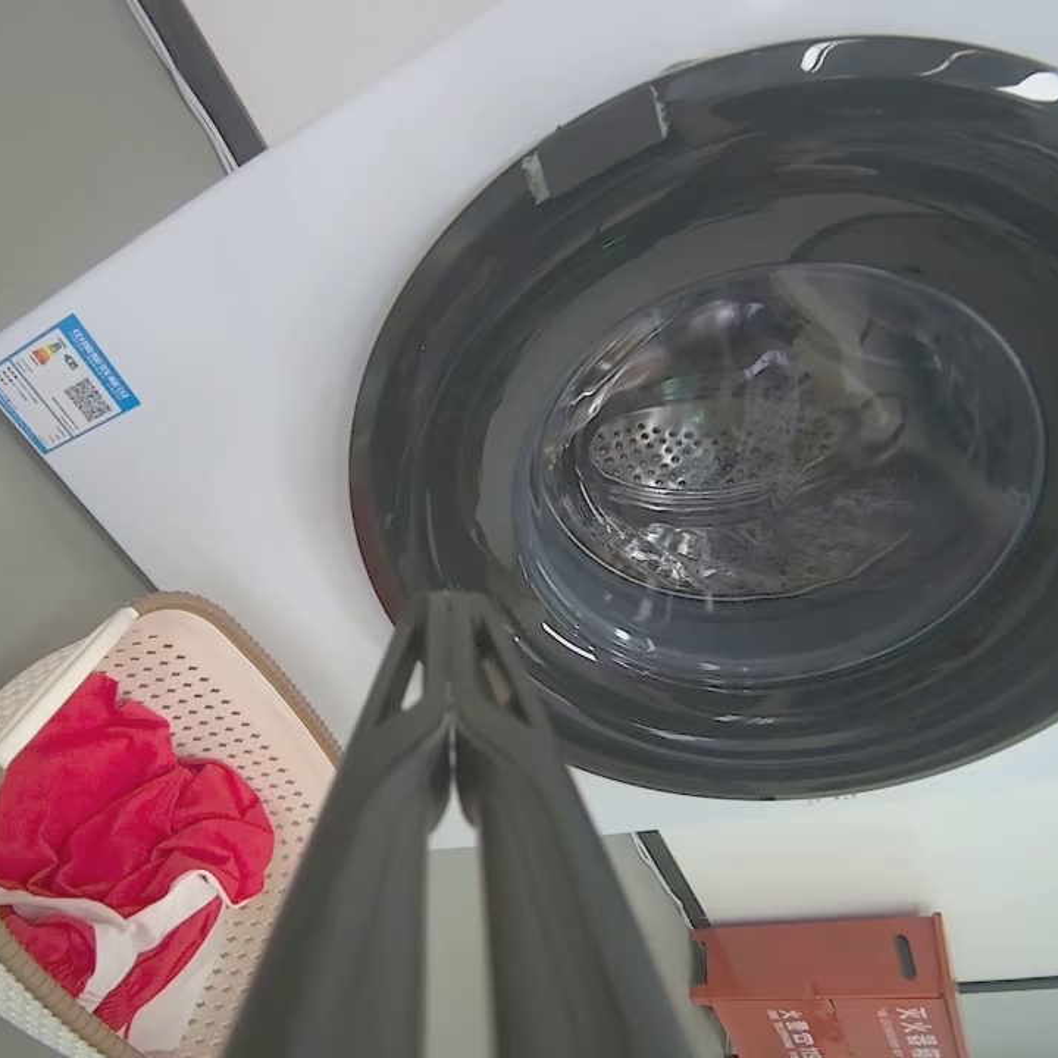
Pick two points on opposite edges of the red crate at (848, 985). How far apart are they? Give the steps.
Physical size ≈ 44.9 cm
Endpoints: (692, 985), (955, 985)
Apparent size = 955 - 692 = 263 px
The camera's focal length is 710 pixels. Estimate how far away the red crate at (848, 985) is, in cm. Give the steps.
Depth = focal length · physical size / apparent size = 710 · 44.9 / 263 = 121.2 cm
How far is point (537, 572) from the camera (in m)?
0.486
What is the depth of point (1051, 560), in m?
0.392
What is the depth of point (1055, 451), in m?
0.363
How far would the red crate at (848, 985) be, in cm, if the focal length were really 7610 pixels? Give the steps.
Depth = focal length · physical size / apparent size = 7610 · 44.9 / 263 = 1299.2 cm
